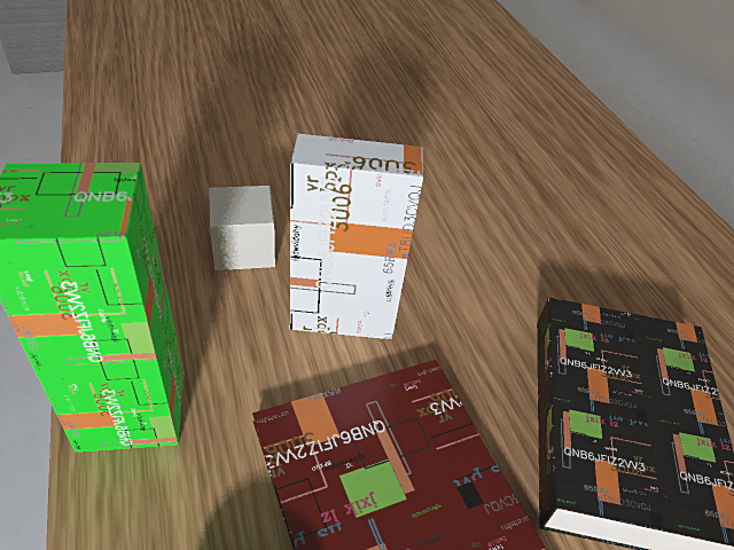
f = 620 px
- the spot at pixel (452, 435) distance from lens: 18.5 inches
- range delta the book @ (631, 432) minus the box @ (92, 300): 4.8 inches
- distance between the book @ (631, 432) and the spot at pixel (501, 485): 4.2 inches
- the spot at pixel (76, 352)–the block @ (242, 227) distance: 8.3 inches
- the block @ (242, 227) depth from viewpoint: 21.7 inches
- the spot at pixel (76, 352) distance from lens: 14.5 inches
